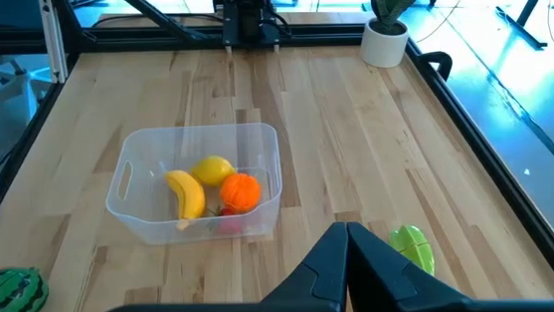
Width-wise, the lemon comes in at 1.7 inches.
